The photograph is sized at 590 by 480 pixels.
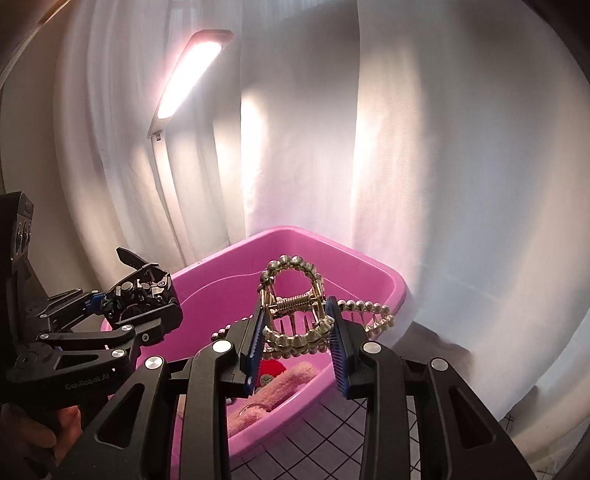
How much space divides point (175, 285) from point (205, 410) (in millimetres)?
296

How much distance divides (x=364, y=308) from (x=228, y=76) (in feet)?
1.472

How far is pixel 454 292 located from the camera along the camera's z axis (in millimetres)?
254

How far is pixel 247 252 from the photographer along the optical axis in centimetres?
37.2

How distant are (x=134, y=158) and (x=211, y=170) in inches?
7.76

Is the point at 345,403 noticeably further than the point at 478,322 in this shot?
Yes

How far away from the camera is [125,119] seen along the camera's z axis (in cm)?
31.4

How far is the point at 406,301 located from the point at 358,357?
216 millimetres

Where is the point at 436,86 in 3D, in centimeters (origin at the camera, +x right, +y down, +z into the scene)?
(11.5, -13.5, 12.2)

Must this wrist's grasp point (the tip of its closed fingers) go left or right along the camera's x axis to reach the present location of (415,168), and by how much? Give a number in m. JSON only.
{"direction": "right", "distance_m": 0.107}

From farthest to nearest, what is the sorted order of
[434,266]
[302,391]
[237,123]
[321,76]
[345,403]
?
[237,123] → [345,403] → [321,76] → [434,266] → [302,391]

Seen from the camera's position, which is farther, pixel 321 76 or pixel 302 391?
pixel 321 76

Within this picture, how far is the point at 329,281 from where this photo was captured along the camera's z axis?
36.3 cm

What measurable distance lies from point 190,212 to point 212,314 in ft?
0.889

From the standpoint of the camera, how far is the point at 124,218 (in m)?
0.453

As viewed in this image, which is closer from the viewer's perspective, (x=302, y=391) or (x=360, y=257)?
(x=302, y=391)

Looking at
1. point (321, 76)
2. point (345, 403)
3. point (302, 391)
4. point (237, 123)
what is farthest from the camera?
point (237, 123)

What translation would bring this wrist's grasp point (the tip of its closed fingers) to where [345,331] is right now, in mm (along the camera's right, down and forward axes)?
(20, -3, -39)

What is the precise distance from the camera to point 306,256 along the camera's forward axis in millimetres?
387

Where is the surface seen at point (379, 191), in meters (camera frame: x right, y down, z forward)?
(0.093, -0.067, 0.237)

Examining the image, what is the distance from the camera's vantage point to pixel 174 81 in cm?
19.0

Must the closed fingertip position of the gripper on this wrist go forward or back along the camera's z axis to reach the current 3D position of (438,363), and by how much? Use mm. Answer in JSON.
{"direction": "back", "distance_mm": 66}

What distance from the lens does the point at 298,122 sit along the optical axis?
299 millimetres

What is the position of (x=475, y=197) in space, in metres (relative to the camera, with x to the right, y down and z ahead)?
(0.206, -0.062, 0.196)

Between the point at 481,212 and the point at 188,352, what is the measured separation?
1.587 feet

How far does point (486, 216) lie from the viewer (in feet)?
0.627

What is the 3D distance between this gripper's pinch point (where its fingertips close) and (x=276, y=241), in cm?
27.7
